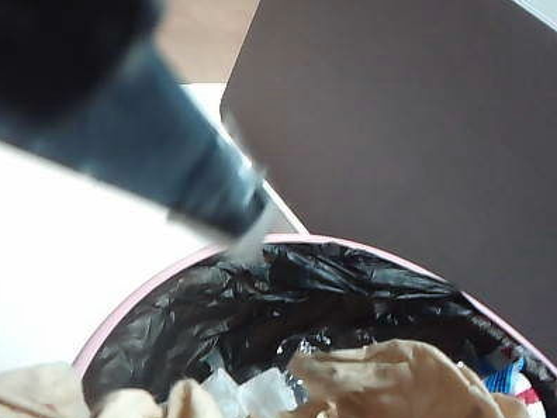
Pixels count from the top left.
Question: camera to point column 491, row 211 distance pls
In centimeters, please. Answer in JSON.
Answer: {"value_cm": 53.7}

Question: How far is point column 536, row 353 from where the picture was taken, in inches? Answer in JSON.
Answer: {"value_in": 12.3}

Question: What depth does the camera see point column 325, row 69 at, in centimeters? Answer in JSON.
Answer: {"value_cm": 65.3}

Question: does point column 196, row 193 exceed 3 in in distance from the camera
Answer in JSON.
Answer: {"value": true}

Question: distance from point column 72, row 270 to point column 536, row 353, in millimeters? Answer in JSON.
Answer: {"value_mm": 412}

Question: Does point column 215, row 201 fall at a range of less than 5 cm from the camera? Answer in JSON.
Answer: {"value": false}

